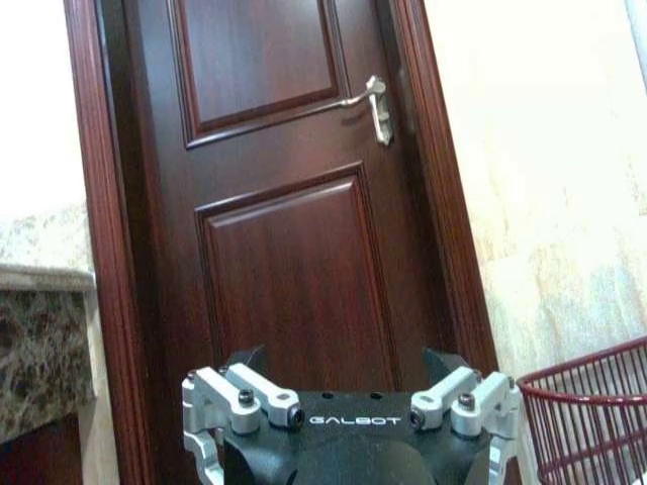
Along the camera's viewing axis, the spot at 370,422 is 13.2 centimetres out.
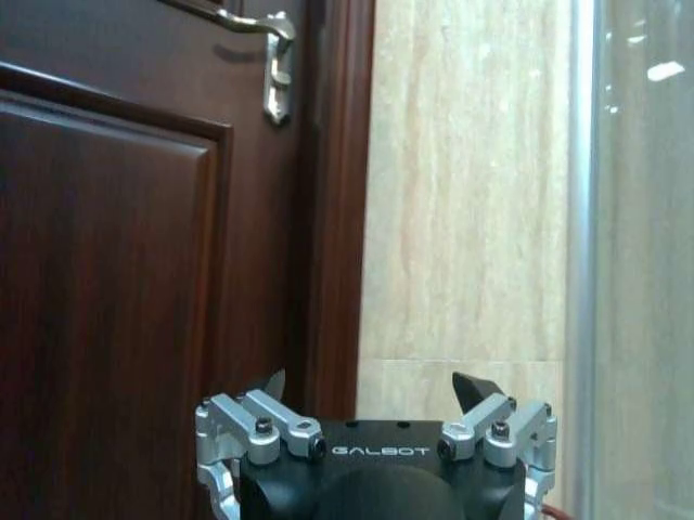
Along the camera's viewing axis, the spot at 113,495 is 51.1 centimetres out.
